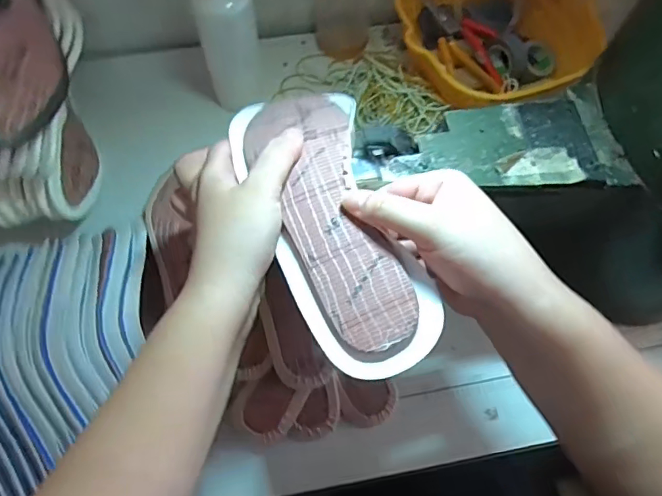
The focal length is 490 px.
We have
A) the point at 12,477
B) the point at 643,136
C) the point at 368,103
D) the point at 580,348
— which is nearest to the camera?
the point at 580,348

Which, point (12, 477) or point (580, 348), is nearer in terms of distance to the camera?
point (580, 348)

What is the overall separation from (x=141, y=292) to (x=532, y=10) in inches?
21.41

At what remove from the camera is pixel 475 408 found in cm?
45.3

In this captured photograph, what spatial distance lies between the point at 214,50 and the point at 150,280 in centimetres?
23.5

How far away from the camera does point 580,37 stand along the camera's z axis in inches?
22.19

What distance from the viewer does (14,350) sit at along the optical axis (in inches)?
15.94

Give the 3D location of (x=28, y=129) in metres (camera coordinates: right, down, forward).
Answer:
(-0.230, -0.090, 0.382)

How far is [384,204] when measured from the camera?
0.289m

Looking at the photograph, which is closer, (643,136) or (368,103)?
(643,136)

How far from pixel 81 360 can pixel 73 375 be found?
0.013 metres

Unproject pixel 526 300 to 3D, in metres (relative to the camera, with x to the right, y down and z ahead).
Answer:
(0.107, 0.029, 0.266)

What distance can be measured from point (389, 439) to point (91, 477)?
260 millimetres

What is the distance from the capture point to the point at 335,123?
350mm

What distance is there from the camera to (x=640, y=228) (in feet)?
1.532

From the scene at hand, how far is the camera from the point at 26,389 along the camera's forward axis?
0.400 m

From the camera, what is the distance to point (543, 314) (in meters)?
0.266

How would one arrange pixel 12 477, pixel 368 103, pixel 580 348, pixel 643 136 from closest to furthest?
pixel 580 348 < pixel 643 136 < pixel 12 477 < pixel 368 103

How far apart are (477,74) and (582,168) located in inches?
10.86

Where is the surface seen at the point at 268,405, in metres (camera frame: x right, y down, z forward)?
(-0.055, 0.138, 0.429)

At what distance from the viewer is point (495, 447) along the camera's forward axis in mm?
442

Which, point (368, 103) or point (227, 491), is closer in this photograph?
point (227, 491)

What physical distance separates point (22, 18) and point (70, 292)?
222 mm
